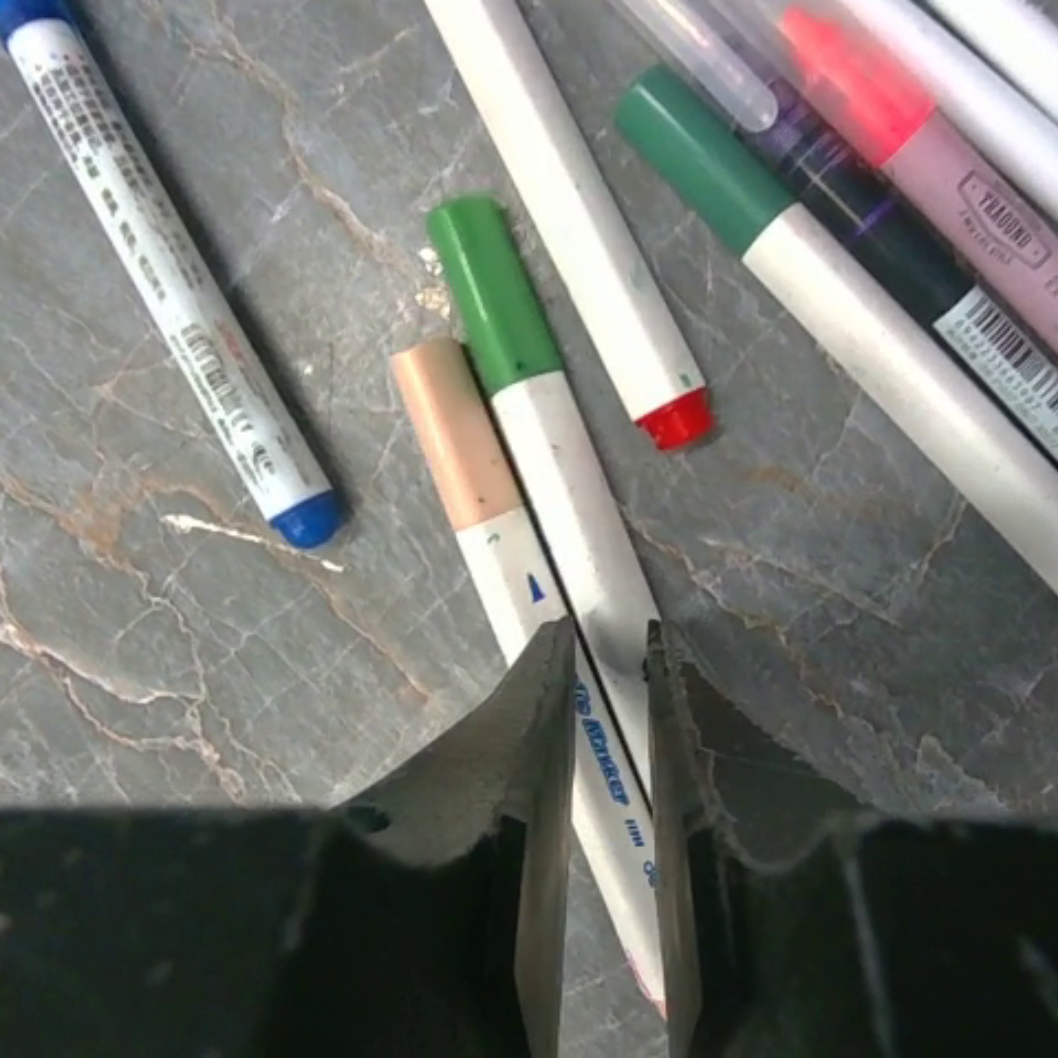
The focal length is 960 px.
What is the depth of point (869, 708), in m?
0.163
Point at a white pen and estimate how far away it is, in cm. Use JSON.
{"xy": [265, 446], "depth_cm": 15.4}
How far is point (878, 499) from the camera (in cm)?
15.9
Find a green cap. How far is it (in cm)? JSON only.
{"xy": [668, 122], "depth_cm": 14.6}
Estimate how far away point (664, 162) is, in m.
0.150
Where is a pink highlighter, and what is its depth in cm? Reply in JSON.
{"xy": [862, 89], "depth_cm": 13.9}
